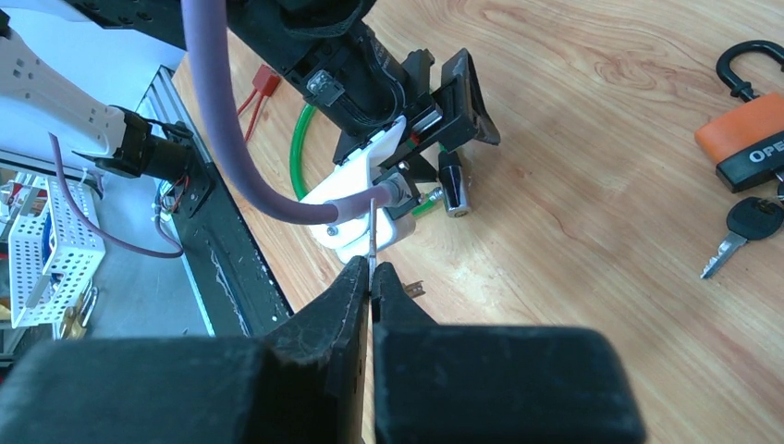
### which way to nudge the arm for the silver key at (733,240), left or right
Right

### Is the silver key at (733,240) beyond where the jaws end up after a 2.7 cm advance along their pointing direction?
Yes

